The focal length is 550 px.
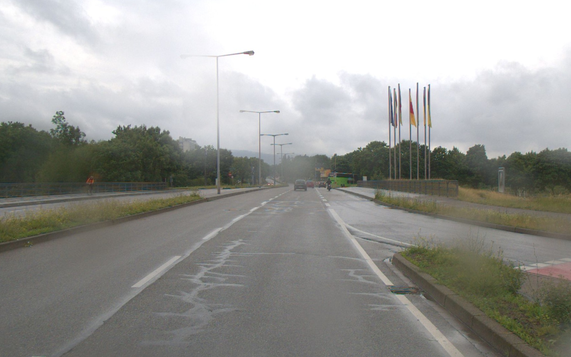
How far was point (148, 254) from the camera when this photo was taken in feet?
34.4

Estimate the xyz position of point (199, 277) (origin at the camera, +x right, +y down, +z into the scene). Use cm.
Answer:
(-126, 138, 810)

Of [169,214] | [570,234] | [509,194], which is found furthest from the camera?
[509,194]

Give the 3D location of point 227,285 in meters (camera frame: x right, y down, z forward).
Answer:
(-0.80, 1.40, 7.59)

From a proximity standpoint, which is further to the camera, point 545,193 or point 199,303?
point 545,193

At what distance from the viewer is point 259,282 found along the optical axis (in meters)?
7.75

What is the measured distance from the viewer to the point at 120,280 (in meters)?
8.01

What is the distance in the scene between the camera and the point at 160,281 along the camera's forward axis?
7.79 metres

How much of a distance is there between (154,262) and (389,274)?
3.93 m

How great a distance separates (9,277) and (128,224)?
8.94 m

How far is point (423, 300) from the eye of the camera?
22.8ft

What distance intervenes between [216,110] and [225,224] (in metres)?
25.9

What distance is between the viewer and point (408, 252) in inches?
409

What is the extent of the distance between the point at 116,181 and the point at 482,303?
7437 cm

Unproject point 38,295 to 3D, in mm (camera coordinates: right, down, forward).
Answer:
(-3091, 1399, 6981)

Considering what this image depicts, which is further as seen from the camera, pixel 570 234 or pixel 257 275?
pixel 570 234

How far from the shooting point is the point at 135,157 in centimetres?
7749

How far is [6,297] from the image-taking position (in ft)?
22.2

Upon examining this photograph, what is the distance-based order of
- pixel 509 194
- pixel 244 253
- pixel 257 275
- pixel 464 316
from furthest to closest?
pixel 509 194
pixel 244 253
pixel 257 275
pixel 464 316

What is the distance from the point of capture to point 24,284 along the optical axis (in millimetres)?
7623

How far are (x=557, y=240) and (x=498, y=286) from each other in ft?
29.7

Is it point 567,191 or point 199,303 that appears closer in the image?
point 199,303

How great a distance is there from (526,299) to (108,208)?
13.8m
